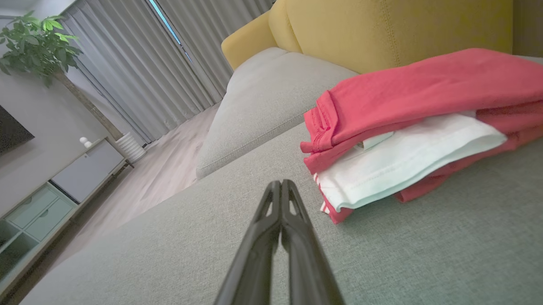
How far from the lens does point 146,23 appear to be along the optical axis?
3229mm

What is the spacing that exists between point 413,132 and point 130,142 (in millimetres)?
3598

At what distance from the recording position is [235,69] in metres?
2.54

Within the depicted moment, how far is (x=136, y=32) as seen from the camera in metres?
3.27

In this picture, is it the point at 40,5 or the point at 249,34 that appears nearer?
the point at 249,34

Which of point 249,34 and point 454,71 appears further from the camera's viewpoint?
point 249,34

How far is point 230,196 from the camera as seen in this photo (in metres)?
0.31

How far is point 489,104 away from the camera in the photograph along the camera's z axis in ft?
0.50

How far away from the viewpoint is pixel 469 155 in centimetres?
14.3

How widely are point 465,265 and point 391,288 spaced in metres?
0.05

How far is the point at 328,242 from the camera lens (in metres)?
0.18

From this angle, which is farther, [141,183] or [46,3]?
[46,3]

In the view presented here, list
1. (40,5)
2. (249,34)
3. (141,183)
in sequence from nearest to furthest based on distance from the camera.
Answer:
1. (141,183)
2. (249,34)
3. (40,5)

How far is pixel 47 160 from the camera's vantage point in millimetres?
2300

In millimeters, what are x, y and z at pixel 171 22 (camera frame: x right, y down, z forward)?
(-1386, -1806, 3247)

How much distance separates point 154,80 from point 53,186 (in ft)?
7.07

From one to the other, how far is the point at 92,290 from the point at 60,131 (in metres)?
3.20

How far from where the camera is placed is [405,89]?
20.9cm

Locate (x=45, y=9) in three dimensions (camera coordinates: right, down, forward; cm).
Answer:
(-301.1, -190.8, 298.8)

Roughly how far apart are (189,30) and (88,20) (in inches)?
53.49

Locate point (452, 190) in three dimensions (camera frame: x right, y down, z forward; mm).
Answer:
(141, 29, 164)

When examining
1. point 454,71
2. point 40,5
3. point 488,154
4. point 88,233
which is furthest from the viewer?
point 40,5

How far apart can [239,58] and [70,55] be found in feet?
6.38
